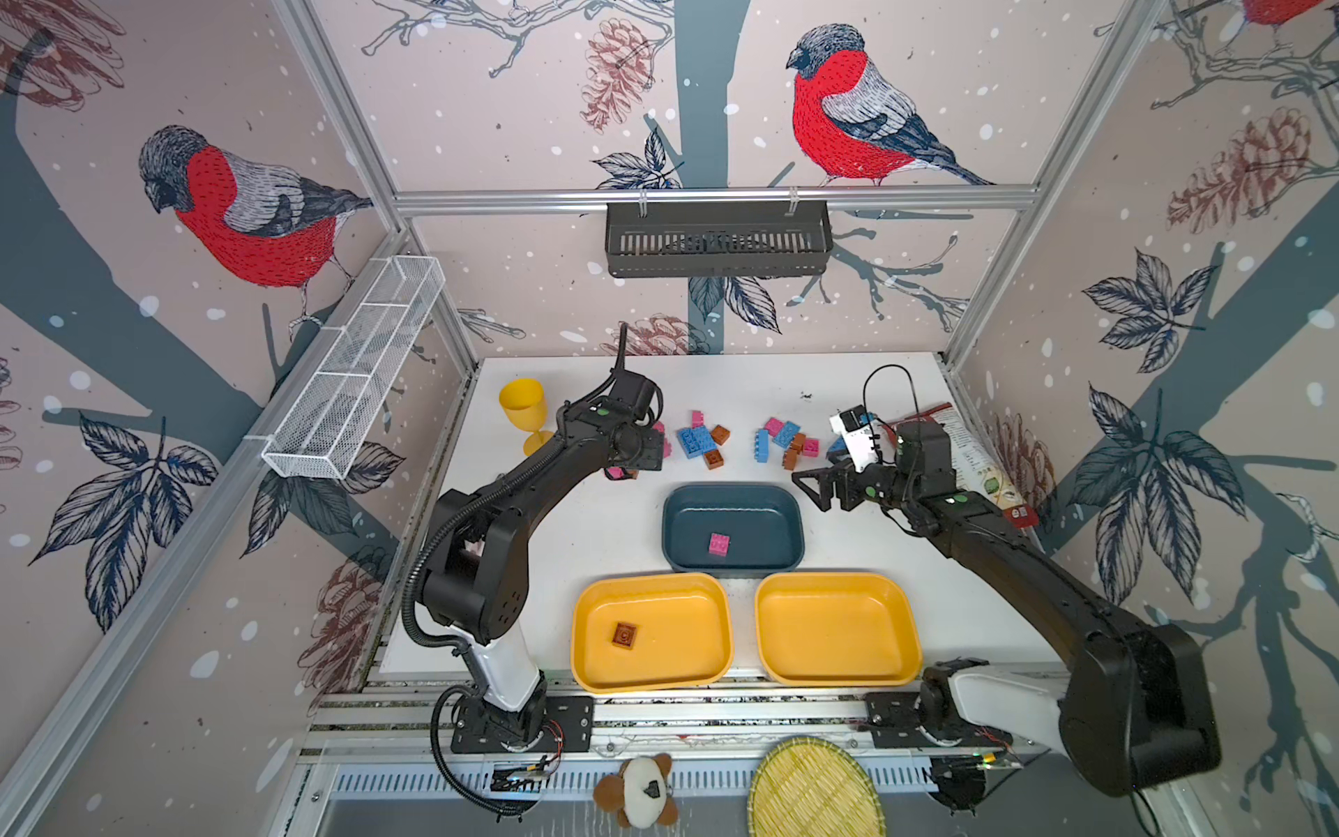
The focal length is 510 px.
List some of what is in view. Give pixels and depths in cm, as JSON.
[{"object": "large blue lego brick", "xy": [696, 441], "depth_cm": 107.2}, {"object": "brown lego brick upside down", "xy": [623, 635], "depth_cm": 81.2}, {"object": "blue upright lego brick", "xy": [762, 444], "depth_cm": 106.2}, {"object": "blue lego brick right group", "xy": [789, 430], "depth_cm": 110.6}]
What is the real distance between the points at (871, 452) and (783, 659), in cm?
35.3
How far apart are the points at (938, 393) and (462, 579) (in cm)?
109.5
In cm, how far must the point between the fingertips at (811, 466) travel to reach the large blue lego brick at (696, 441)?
29.6
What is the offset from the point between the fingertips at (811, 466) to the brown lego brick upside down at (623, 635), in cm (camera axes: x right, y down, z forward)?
-30.8, 26.5, -3.2
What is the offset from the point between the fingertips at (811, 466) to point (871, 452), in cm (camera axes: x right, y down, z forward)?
6.5, -3.4, -9.6
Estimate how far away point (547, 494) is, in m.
0.55
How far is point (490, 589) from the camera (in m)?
0.47
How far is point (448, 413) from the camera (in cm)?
121.9
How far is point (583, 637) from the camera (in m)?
0.82
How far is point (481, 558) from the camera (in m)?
0.47
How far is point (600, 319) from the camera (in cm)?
122.3
